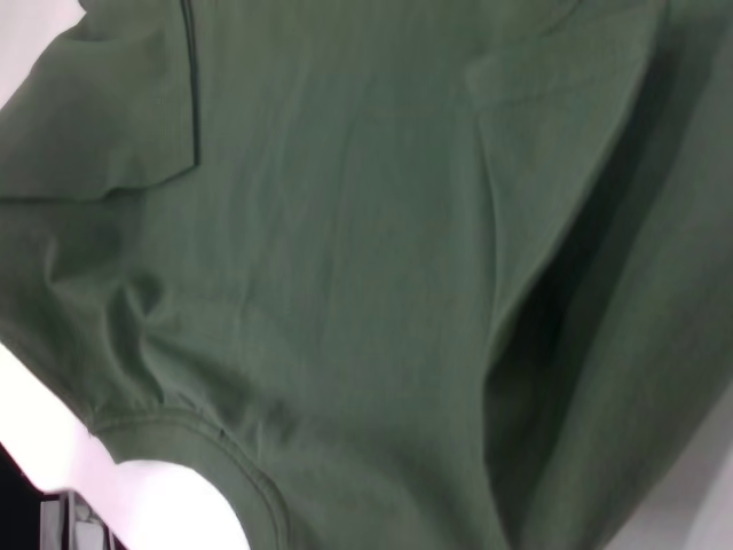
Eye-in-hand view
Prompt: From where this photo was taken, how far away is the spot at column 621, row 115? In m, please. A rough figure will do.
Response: 0.24

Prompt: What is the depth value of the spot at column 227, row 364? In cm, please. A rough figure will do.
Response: 35

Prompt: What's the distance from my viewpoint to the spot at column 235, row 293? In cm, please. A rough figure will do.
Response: 36

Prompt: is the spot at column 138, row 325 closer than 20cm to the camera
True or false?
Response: False.

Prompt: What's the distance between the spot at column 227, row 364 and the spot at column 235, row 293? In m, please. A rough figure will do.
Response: 0.04

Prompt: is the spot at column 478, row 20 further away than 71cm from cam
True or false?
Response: False.

